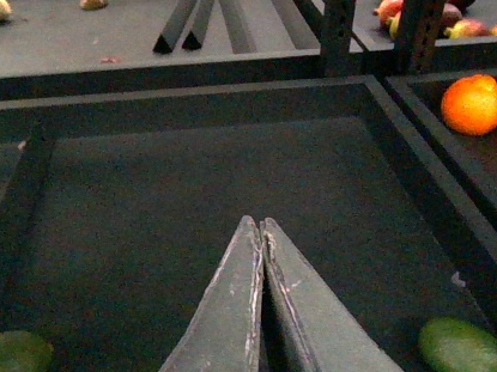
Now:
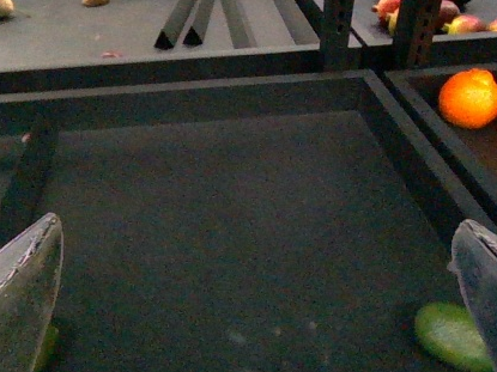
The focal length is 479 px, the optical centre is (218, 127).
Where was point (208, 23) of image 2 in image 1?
[208, 27]
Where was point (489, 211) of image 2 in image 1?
[494, 221]
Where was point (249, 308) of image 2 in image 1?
hidden
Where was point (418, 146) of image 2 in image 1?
[421, 154]
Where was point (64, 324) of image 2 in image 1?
[58, 341]
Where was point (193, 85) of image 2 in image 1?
[192, 91]
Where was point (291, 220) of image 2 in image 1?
[292, 230]
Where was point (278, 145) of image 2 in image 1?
[278, 152]
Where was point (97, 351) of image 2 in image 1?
[93, 367]
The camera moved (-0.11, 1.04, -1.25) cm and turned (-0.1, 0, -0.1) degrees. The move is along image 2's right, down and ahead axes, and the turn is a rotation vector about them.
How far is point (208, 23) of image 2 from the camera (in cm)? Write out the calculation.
Same point in image 1: (208, 27)
Lens distortion: small
Without the rotation = (208, 27) rotated by (0.1, 0, 0.1) degrees = (208, 26)
Parallax in y = 26 − 23 = 3 px, too small to triangulate
Estimated depth ≈ 124.2 cm
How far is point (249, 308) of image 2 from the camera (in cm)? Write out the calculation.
Same point in image 1: hidden, so can't triangulate
Estimated depth ≈ 54.3 cm
